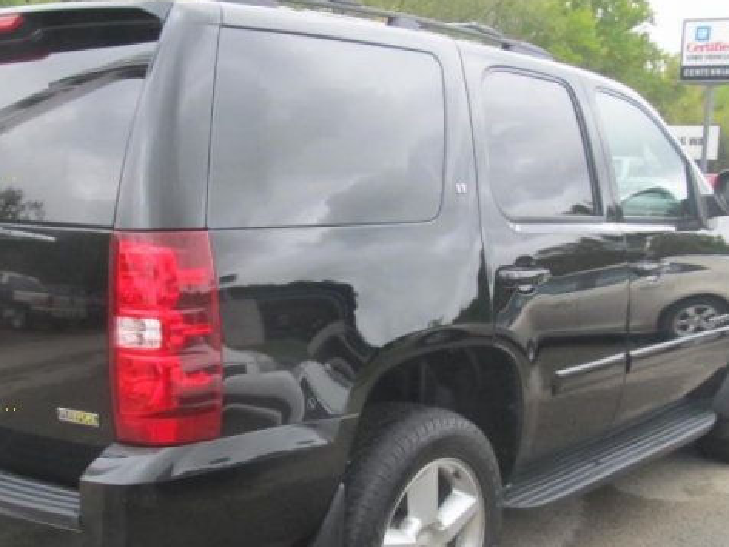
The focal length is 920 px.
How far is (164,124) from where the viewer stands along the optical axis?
7.14 feet

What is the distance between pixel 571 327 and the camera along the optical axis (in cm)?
332

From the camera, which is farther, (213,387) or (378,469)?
(378,469)

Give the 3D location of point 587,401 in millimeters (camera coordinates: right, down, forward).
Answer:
(841, 485, 3513)

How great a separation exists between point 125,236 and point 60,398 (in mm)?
448

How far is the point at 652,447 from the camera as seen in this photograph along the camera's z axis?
153 inches

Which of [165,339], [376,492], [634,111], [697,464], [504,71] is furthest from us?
[697,464]

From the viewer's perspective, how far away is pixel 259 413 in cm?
224

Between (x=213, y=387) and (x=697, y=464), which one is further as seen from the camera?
(x=697, y=464)

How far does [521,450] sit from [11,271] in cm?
184

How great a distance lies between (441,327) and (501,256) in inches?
16.6

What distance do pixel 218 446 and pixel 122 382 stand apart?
0.27 metres

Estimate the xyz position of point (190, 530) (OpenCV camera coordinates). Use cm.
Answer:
(-41, 61, 212)

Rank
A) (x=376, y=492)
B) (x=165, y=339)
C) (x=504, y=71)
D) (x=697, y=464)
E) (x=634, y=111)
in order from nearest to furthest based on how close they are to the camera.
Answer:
(x=165, y=339), (x=376, y=492), (x=504, y=71), (x=634, y=111), (x=697, y=464)

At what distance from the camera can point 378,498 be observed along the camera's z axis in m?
2.52

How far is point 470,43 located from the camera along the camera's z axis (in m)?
3.26

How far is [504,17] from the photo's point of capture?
36.6 metres

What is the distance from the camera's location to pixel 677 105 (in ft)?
189

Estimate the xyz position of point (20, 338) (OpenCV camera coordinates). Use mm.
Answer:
(-855, 161, 2240)

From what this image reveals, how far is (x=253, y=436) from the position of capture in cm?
222

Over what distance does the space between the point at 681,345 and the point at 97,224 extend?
284cm

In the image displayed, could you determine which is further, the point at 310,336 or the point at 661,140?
the point at 661,140

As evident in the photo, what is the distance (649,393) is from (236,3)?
8.12ft
